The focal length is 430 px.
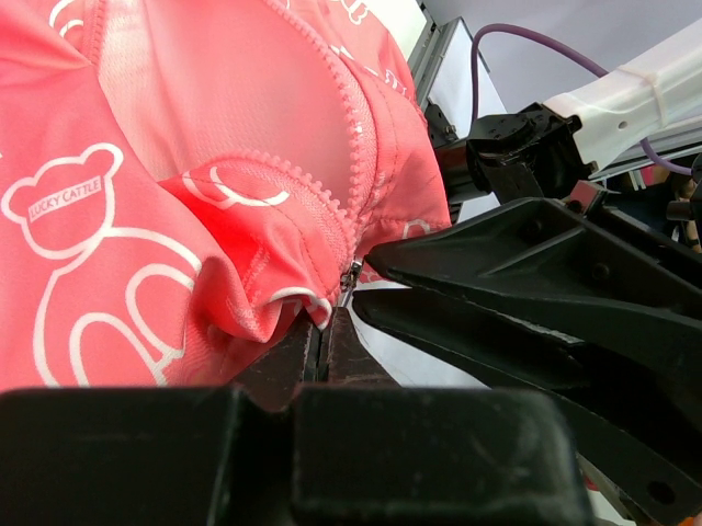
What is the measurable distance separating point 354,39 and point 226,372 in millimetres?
335

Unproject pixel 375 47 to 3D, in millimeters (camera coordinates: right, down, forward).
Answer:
(29, -195, 380)

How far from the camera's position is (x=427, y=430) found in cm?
3.2

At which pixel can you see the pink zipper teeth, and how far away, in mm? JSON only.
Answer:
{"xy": [355, 129], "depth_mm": 142}

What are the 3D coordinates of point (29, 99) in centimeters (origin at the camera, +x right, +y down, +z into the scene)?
(-12.1, -6.5, 16.4)

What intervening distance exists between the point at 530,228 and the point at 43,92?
19.7 cm

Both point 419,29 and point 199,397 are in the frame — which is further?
point 419,29

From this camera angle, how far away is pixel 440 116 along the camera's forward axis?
510 mm

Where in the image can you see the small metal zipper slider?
[350,274]

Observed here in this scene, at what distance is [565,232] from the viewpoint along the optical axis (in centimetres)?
15.2

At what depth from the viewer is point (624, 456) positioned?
13.5 centimetres

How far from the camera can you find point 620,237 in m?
0.16

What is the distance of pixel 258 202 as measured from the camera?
119 millimetres

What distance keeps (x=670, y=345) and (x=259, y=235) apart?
11.7cm

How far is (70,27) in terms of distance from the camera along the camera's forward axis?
188 millimetres

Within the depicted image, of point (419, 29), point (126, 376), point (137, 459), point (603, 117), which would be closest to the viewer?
point (137, 459)

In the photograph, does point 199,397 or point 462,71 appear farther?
point 462,71

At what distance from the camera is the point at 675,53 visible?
0.33 metres
